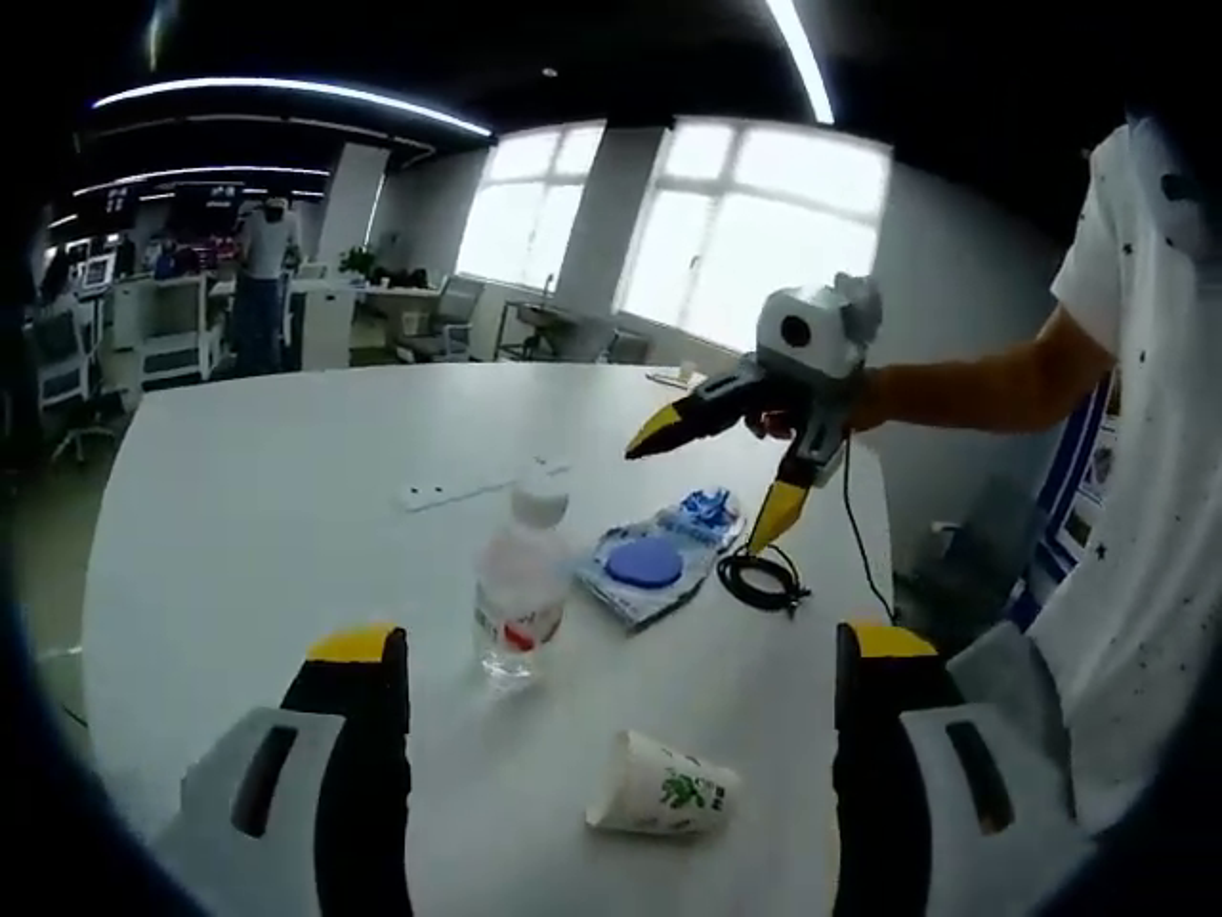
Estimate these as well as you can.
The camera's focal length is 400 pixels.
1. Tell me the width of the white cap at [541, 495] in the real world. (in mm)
30 millimeters
